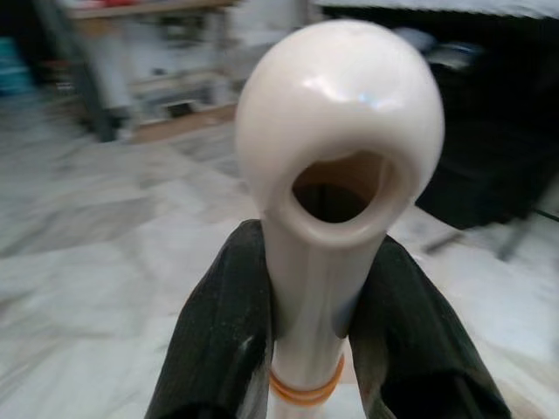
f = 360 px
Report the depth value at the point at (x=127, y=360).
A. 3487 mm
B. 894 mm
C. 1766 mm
B
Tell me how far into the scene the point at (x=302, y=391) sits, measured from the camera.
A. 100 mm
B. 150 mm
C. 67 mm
A
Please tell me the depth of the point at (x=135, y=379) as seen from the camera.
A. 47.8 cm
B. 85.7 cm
B
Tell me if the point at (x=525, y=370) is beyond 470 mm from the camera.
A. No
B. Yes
B
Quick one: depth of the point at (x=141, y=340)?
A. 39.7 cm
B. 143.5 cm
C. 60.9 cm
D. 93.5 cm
D
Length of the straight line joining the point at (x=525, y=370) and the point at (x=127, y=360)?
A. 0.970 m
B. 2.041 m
A
